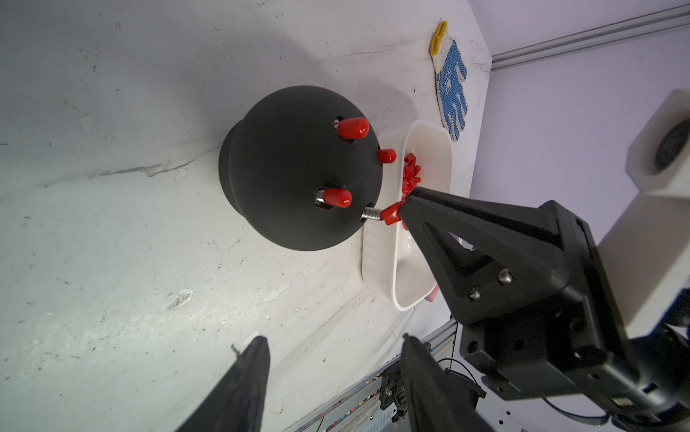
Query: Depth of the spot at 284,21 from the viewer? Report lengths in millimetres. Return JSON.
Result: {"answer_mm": 232}
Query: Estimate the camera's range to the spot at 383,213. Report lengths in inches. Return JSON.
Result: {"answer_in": 6.5}
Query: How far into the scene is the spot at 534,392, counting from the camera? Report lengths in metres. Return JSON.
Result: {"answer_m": 0.117}
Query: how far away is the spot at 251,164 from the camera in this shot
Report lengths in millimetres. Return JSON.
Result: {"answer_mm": 147}
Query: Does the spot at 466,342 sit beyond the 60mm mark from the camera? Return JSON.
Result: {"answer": true}
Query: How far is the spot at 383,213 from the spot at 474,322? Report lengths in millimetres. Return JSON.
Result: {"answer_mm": 83}
